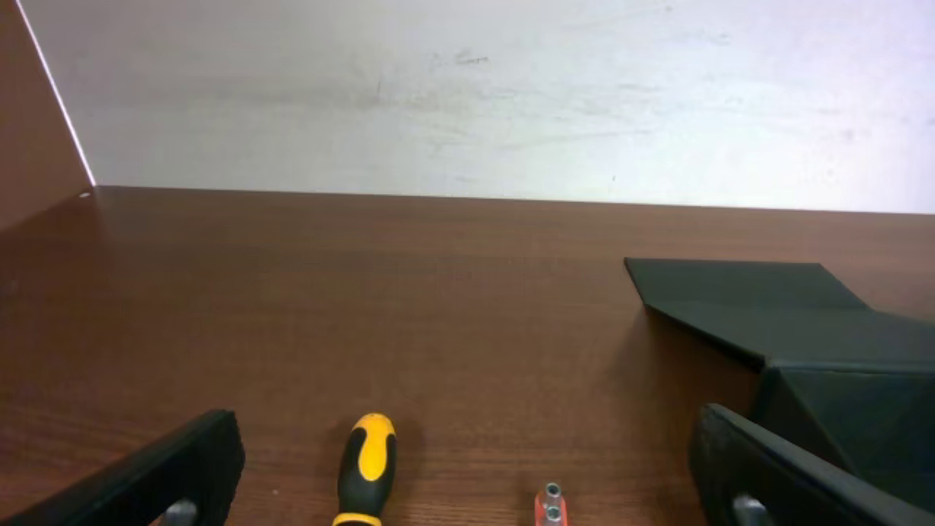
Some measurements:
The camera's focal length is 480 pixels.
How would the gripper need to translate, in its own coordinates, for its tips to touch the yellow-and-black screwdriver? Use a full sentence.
In gripper coordinates, the offset from the fingertips to the yellow-and-black screwdriver is 52 millimetres to the left, 130 millimetres down and 107 millimetres forward.

